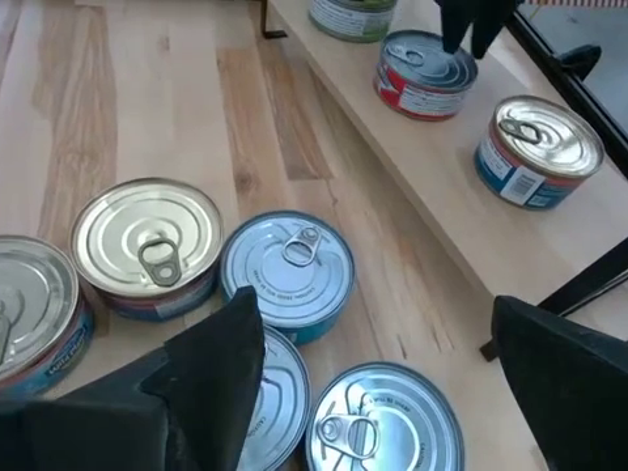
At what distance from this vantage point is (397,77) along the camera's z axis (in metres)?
0.337

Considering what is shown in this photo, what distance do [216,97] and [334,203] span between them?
0.158 metres

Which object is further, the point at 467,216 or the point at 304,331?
the point at 467,216

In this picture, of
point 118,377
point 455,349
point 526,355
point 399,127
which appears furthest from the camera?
point 399,127

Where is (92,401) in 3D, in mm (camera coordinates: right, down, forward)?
(-30, 22, 59)

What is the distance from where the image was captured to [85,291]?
0.908 ft

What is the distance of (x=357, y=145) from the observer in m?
0.394

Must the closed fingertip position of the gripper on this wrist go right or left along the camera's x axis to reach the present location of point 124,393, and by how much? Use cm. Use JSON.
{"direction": "left", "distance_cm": 4.5}

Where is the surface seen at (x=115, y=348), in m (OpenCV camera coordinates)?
(-0.117, 0.067, 0.259)

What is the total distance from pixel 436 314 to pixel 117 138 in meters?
0.289

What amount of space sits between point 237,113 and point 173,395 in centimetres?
36.2

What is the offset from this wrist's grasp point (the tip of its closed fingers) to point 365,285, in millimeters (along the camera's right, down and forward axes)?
(19, 18, 199)

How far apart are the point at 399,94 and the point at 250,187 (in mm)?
143

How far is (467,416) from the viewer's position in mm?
261

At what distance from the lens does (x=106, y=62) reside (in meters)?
0.410

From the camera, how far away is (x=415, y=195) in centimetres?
30.6

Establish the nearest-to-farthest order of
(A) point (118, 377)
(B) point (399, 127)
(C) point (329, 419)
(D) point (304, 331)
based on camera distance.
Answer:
(A) point (118, 377), (C) point (329, 419), (D) point (304, 331), (B) point (399, 127)

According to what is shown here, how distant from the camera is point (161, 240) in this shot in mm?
260

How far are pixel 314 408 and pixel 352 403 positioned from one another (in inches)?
0.83

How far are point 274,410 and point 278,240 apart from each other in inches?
4.24

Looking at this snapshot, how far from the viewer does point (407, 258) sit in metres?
0.326

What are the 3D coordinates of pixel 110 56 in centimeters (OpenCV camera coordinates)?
(-19.2, -16.9, 41.6)

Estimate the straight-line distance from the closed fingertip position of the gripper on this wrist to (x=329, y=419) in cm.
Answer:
13.7

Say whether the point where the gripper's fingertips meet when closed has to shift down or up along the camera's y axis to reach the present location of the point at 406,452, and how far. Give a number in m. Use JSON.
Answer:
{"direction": "down", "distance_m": 0.094}

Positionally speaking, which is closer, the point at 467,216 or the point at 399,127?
the point at 467,216

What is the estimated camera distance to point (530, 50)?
0.538 metres

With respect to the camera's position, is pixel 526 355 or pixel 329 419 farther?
pixel 329 419
